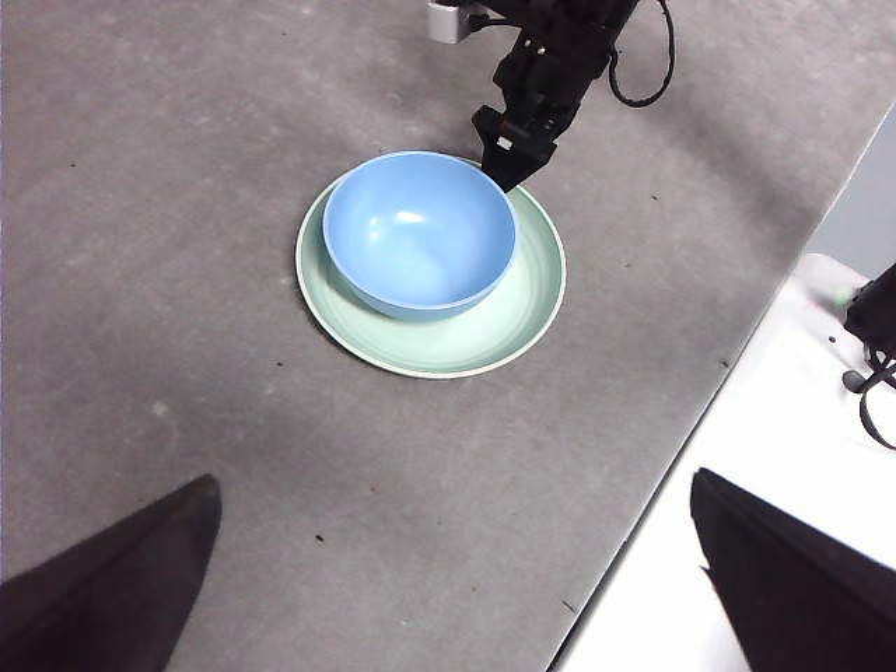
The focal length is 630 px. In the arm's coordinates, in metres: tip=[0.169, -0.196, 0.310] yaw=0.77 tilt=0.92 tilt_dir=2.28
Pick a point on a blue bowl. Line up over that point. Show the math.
Blue bowl: at (422, 231)
Going straight down, the gripper lands at: (424, 653)
Error right in the picture: about -0.009 m
Error up in the picture: about 0.297 m
Picture right, in the arm's axes = (cos(yaw), sin(yaw)) = (cos(0.77), sin(0.77)) = (0.718, 0.696)
Picture up, in the arm's axes = (-sin(yaw), cos(yaw)) = (-0.696, 0.718)
Move = error right * picture right + error up * picture up = -0.009 * (0.718, 0.696) + 0.297 * (-0.696, 0.718) = (-0.213, 0.207) m
Target = tip + move = (0.169, -0.196) + (-0.213, 0.207) = (-0.044, 0.011) m
Length of the move = sqrt((-0.213)^2 + 0.207^2) = 0.297 m
Lined up before moving (within 0.02 m)? 0.297 >= 0.02, so no
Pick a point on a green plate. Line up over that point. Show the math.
Green plate: at (468, 343)
Going straight down, the gripper lands at: (424, 653)
Error right in the picture: about 0.027 m
Error up in the picture: about 0.201 m
Picture right, in the arm's axes = (cos(yaw), sin(yaw)) = (cos(0.77), sin(0.77)) = (0.718, 0.696)
Picture up, in the arm's axes = (-sin(yaw), cos(yaw)) = (-0.696, 0.718)
Move = error right * picture right + error up * picture up = 0.027 * (0.718, 0.696) + 0.201 * (-0.696, 0.718) = (-0.121, 0.163) m
Target = tip + move = (0.169, -0.196) + (-0.121, 0.163) = (0.048, -0.033) m
Length of the move = sqrt((-0.121)^2 + 0.163^2) = 0.203 m
Lined up before moving (within 0.02 m)? 0.203 >= 0.02, so no
